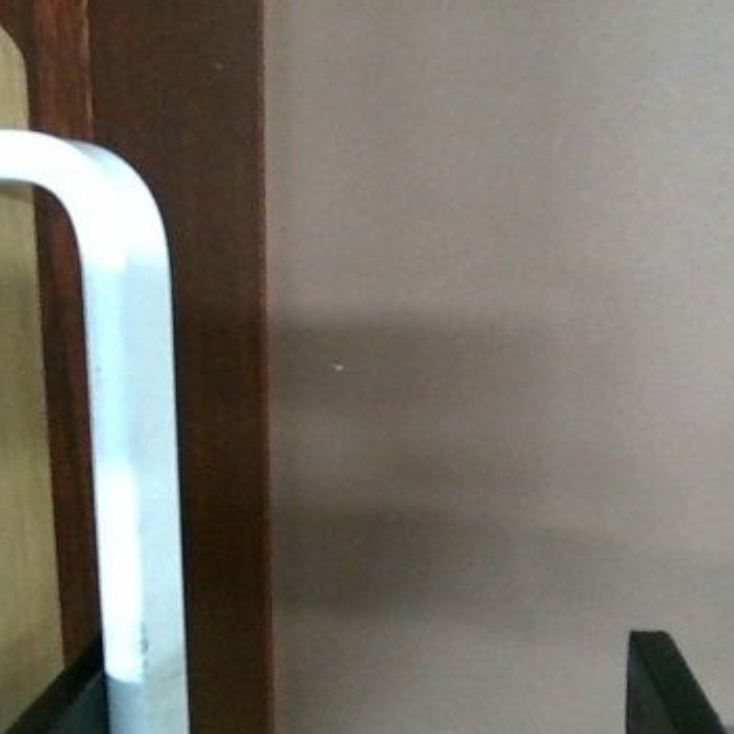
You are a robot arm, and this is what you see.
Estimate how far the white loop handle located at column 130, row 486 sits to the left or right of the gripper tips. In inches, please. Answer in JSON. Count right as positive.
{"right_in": -1.4}
